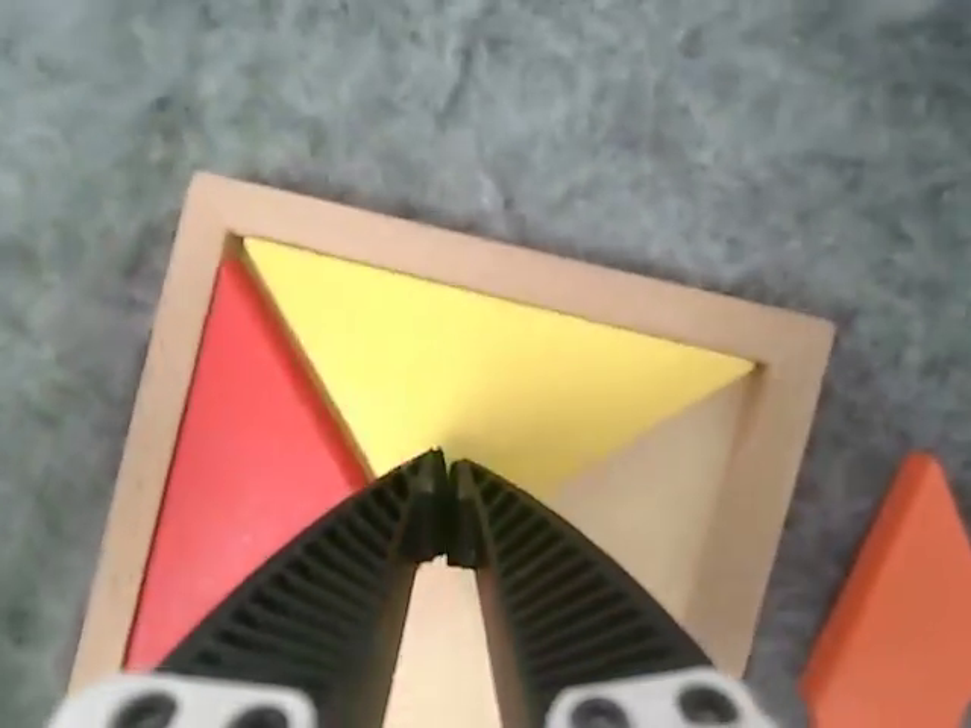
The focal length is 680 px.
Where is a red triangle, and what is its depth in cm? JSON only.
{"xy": [264, 463], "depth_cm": 12.5}
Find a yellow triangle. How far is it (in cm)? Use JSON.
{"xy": [534, 393], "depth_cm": 12.3}
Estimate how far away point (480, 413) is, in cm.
12.4
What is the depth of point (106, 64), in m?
0.139
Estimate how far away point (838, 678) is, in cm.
12.0
